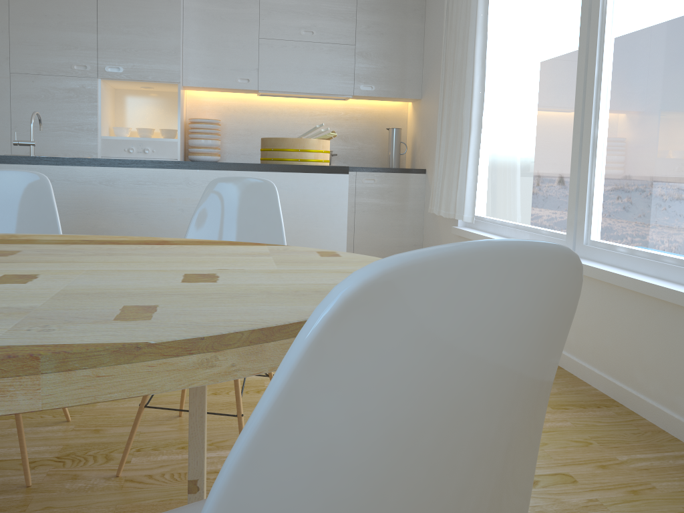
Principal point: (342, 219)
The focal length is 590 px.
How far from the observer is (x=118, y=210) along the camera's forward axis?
282cm

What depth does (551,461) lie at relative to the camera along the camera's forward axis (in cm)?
195

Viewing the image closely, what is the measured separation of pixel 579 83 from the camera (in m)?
2.91

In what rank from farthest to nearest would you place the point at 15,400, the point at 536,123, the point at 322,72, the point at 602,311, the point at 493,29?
the point at 322,72 > the point at 493,29 > the point at 536,123 > the point at 602,311 > the point at 15,400

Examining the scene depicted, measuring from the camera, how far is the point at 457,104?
4.06 metres

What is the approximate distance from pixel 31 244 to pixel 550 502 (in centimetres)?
159

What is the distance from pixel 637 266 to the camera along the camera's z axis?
8.13 feet

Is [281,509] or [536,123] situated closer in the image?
[281,509]

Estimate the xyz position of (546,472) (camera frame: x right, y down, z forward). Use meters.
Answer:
(0.65, 0.81, 1.88)

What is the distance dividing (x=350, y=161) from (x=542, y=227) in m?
2.45

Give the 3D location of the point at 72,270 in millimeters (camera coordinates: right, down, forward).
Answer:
(-533, 101, 1170)

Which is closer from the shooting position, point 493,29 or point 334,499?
point 334,499

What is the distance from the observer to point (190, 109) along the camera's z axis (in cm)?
513

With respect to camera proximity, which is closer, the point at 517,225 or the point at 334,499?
the point at 334,499

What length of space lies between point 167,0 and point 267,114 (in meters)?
1.26

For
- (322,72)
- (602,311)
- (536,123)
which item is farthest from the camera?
(322,72)

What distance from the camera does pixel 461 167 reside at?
394cm

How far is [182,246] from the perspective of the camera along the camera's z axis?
1552 mm

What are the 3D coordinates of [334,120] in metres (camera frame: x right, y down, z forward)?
(-0.06, -0.90, 5.38)

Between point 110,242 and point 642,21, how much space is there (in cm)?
230

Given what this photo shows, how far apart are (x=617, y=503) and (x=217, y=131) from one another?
4056mm

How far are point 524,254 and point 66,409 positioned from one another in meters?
2.13

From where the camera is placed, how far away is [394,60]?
503cm
